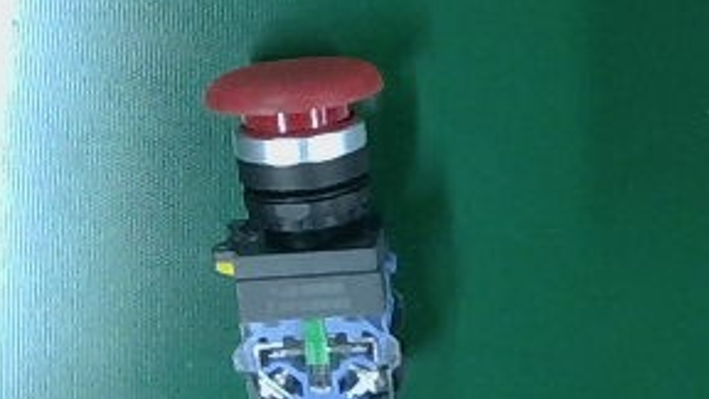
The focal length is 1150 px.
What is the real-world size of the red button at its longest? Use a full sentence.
Measured along its longest side, the red button is about 3.5 cm.
